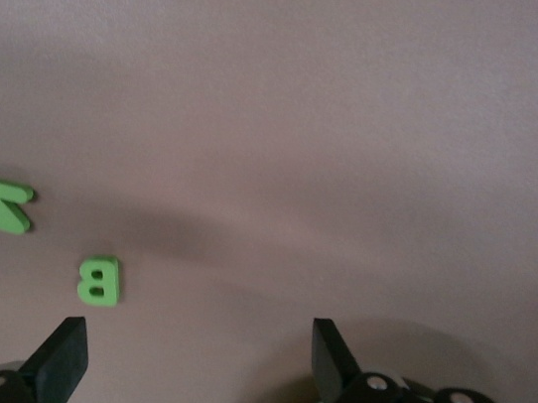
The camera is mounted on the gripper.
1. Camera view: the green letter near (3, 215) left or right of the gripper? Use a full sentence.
The lateral correction needed for the green letter near (3, 215) is to the left.
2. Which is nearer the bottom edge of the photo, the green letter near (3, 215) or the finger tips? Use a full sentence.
The finger tips are closer to the bottom edge than the green letter near (3, 215).
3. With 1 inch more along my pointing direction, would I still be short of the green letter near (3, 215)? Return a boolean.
True
